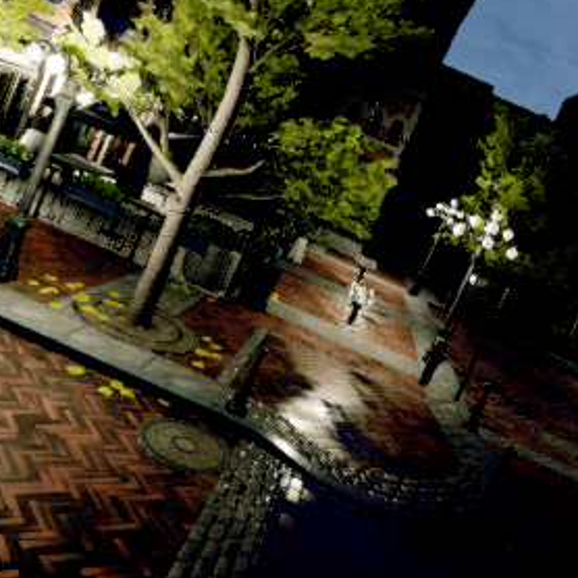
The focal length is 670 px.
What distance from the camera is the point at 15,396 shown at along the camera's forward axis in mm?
7064

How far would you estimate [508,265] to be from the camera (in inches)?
905

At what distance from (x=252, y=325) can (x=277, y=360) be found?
58.1 inches

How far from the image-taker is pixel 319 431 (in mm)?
9066

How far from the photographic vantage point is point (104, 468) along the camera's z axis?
6483mm

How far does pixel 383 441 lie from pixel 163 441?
3618 millimetres

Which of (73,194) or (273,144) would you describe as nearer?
(273,144)

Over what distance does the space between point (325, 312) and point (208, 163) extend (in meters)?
7.19

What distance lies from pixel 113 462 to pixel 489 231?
381 inches

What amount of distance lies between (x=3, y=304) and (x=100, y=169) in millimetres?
8230

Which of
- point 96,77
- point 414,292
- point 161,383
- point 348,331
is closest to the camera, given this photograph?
point 161,383

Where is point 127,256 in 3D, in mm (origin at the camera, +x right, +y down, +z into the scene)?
(-3024, -667, 13076)

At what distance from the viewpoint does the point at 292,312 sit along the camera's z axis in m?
14.1

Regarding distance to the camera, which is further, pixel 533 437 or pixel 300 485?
pixel 533 437

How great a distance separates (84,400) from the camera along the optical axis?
7.52 meters

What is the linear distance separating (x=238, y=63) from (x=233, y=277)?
16.7 feet

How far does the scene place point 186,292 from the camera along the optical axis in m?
12.4

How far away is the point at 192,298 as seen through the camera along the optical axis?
12.2 meters

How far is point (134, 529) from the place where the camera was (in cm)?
584

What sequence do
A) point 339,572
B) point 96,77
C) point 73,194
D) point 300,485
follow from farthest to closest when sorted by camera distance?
point 73,194, point 96,77, point 300,485, point 339,572

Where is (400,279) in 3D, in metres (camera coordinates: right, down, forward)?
(4.51, -0.43, 26.36)

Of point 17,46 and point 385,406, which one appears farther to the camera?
point 17,46

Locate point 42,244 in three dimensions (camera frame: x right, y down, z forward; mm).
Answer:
(-4131, -811, 11738)
